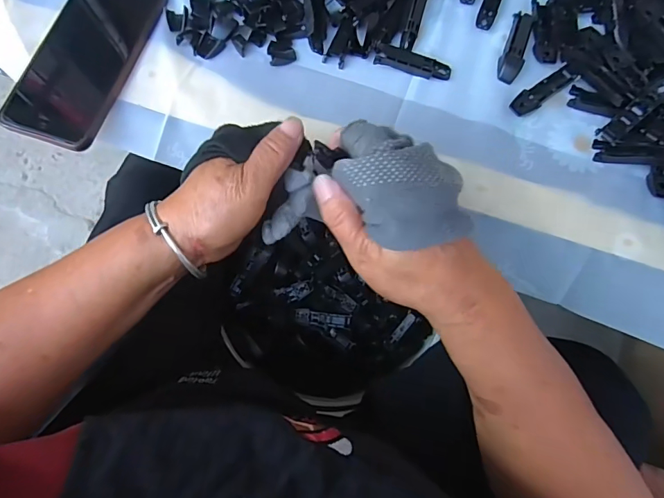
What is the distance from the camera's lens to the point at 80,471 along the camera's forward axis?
0.203m

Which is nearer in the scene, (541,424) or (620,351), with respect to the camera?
(541,424)

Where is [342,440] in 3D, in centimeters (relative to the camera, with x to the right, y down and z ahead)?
(0.5, 10.4, 25.5)

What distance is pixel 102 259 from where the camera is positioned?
267mm

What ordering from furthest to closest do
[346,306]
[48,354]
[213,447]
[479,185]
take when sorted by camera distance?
[346,306] > [479,185] > [48,354] > [213,447]

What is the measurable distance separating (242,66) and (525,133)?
24.4 centimetres

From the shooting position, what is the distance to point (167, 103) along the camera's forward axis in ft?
1.185

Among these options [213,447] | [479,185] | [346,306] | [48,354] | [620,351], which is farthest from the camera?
[620,351]

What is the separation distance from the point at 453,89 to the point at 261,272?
0.948 ft

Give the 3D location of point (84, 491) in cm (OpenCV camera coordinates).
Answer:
(-10.4, 10.1, 19.4)

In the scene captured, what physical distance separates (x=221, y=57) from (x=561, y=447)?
1.236 feet

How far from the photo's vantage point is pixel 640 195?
14.04 inches

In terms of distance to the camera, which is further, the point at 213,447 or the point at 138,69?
the point at 138,69

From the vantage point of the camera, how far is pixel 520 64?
14.68 inches

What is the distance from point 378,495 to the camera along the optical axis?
223mm

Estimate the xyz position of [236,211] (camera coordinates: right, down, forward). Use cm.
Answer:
(-5.8, -2.4, 26.7)

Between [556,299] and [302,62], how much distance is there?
290 millimetres

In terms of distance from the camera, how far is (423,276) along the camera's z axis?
0.260m

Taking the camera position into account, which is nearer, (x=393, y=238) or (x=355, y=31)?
(x=393, y=238)

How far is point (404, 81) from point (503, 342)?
22.6cm

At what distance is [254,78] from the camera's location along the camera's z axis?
37.2 centimetres

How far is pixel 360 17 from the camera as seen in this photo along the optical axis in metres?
0.359

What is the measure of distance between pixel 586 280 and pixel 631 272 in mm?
31
